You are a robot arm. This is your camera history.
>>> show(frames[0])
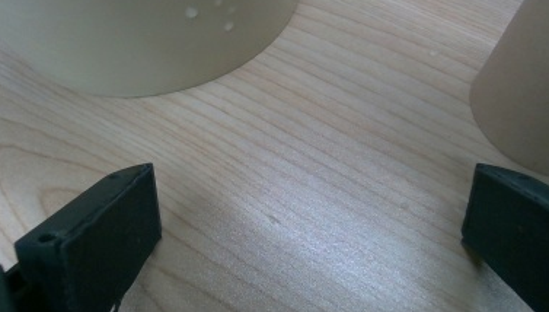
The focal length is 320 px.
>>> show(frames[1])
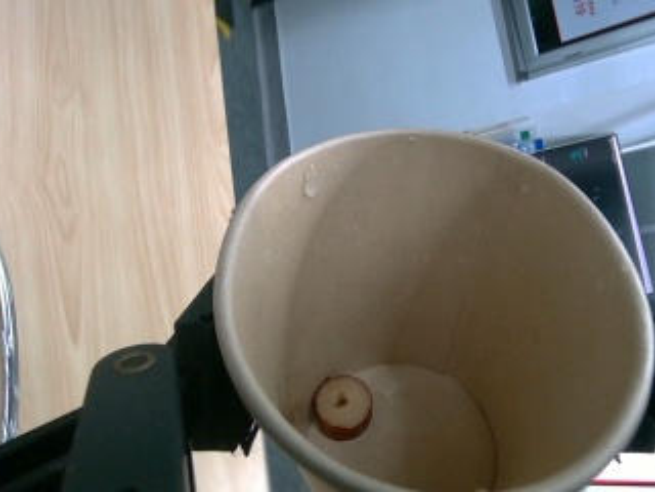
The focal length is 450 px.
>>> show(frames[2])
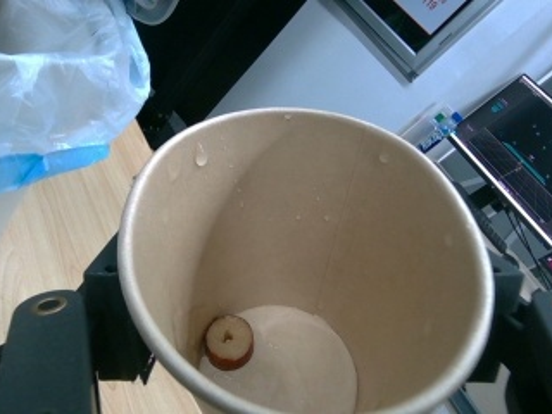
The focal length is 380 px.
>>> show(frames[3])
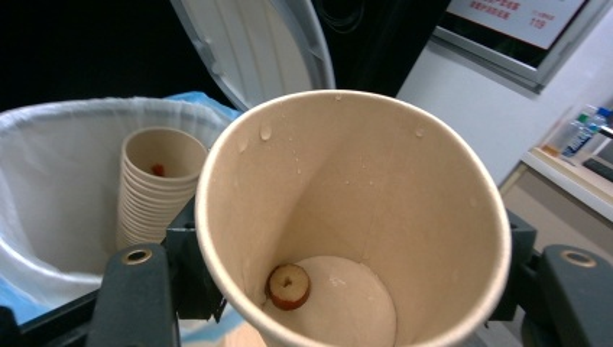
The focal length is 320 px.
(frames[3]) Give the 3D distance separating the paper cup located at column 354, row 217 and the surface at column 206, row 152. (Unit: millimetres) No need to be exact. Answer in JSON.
{"estimate_mm": 210}

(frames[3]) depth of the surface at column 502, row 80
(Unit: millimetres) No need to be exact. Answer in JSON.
{"estimate_mm": 1264}

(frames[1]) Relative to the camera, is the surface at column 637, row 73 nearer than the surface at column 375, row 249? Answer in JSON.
{"estimate": false}

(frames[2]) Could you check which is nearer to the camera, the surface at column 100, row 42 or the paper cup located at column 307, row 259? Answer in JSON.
{"estimate": "paper cup located at column 307, row 259"}

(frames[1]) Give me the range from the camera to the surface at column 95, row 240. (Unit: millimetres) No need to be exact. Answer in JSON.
{"estimate_mm": 345}

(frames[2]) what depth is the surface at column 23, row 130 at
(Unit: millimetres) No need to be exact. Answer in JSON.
{"estimate_mm": 172}

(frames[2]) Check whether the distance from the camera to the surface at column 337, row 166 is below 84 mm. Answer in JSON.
{"estimate": false}

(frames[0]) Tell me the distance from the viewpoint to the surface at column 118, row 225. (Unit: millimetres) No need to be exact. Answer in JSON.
{"estimate_mm": 68}

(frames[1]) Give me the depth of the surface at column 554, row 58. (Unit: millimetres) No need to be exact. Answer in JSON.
{"estimate_mm": 1252}

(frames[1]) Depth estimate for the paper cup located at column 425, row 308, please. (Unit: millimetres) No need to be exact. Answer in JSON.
{"estimate_mm": 134}

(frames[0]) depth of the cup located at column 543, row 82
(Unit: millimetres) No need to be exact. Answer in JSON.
{"estimate_mm": 82}

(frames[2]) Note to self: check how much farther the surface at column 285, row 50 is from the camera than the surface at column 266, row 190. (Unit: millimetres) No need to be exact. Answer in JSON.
{"estimate_mm": 1504}

